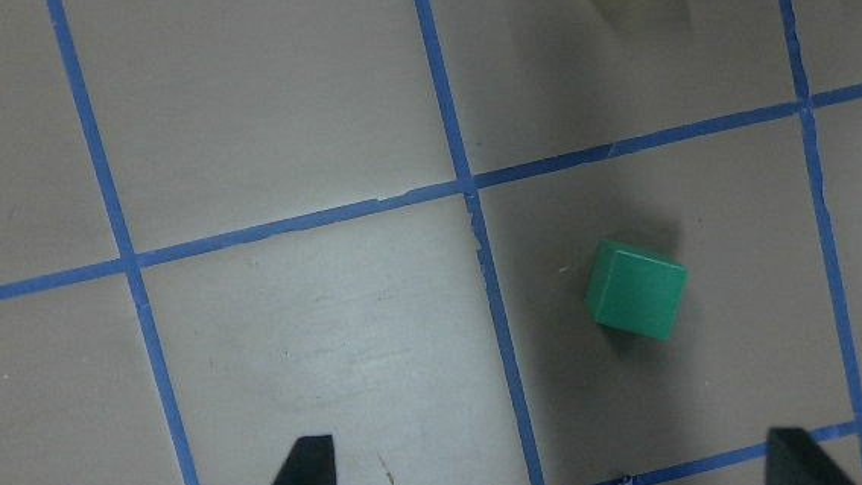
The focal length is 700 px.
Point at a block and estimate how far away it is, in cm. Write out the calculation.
Pixel: (636, 286)
Edges: (592, 278), (678, 301)
Span in pixels = √((678 - 592)² + (301 - 278)²) = 89 px
Physical span ≈ 5.8 cm
Distance = focal length · physical span / span in pixels = 700 · 5.8 / 89 = 45.6 cm
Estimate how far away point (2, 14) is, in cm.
47.0
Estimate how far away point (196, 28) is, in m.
0.475
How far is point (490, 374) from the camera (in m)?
0.502
